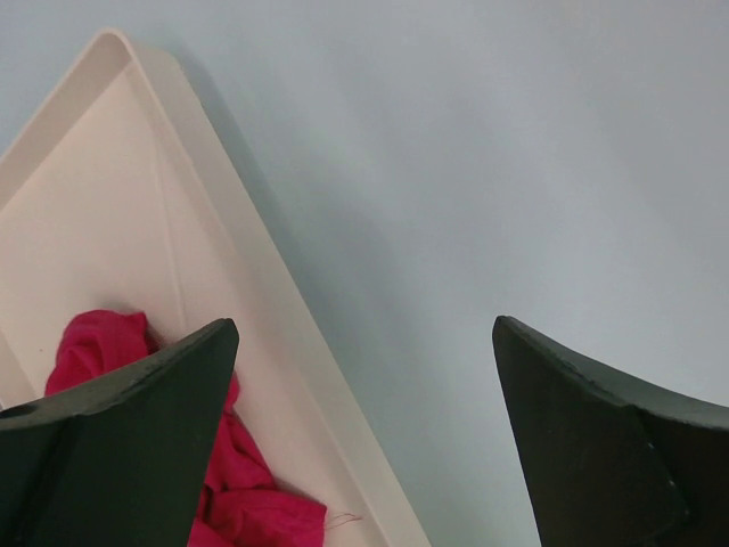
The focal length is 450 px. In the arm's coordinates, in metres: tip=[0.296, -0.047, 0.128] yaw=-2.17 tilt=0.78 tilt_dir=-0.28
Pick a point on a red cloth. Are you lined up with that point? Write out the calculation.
Red cloth: at (244, 512)
Spot straight below the gripper: (424, 280)
Error right in the picture ~ -0.099 m
Error up in the picture ~ -0.138 m
Picture right, in the arm's axes = (cos(yaw), sin(yaw)) = (cos(-2.17), sin(-2.17)) = (-0.564, -0.826)
Picture up, in the arm's axes = (-sin(yaw), cos(yaw)) = (0.826, -0.564)
Move = error right * picture right + error up * picture up = -0.099 * (-0.564, -0.826) + (-0.138) * (0.826, -0.564) = (-0.058, 0.160) m
Goal = tip + move = (0.296, -0.047) + (-0.058, 0.160) = (0.238, 0.113) m
Length of the move = sqrt((-0.058)**2 + 0.160**2) = 0.170 m
Lined up (within 0.02 m)? 0.170 >= 0.02, so no
